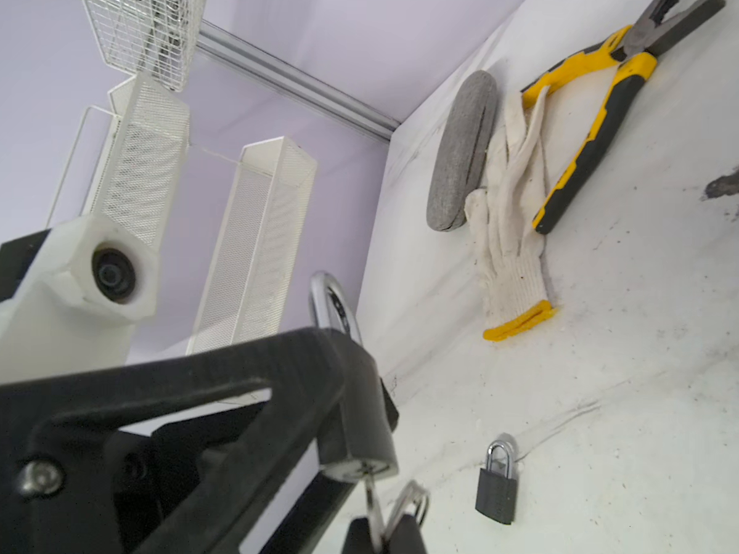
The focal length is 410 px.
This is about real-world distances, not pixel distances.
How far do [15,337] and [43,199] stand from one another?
0.554 metres

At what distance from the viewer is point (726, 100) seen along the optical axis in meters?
0.230

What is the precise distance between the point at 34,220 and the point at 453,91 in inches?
22.45

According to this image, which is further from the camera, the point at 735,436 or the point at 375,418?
the point at 735,436

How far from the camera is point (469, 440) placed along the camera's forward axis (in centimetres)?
34.3

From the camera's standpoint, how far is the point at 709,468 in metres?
0.187

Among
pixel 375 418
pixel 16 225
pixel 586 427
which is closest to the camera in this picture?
pixel 375 418

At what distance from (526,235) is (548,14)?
222mm

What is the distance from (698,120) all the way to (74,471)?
0.322 metres

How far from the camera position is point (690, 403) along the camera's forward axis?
0.661 feet

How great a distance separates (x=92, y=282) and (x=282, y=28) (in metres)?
0.607

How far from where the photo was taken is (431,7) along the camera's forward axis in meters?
0.538

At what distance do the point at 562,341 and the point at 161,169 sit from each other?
20.21 inches

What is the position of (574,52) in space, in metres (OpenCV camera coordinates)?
(0.173, -0.176, 0.355)

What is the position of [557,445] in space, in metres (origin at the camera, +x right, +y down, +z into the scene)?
(0.124, 0.105, 0.265)

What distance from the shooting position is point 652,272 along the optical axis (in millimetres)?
240

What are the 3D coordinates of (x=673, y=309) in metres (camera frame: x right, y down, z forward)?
(0.167, 0.017, 0.223)

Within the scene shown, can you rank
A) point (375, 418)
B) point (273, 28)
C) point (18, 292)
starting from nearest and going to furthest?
point (375, 418), point (18, 292), point (273, 28)

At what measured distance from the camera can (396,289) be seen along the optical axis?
0.559 meters

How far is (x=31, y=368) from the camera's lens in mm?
128

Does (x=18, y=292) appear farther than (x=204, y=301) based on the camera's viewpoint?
No

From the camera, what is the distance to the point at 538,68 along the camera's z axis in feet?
1.301

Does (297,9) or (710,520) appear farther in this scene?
(297,9)
